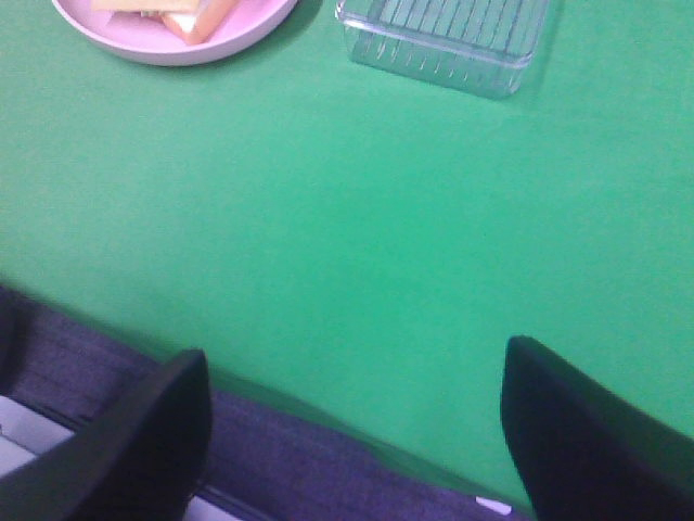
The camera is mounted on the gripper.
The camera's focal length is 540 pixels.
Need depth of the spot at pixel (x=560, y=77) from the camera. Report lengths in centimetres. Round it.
39 centimetres
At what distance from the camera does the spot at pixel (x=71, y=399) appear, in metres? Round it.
1.10 metres
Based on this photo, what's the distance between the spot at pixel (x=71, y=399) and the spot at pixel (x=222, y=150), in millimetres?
935 millimetres
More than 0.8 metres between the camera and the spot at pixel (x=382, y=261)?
no
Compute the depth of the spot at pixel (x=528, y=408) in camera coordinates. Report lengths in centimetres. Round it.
11 centimetres
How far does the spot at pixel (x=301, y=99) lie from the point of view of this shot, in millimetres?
396 millimetres
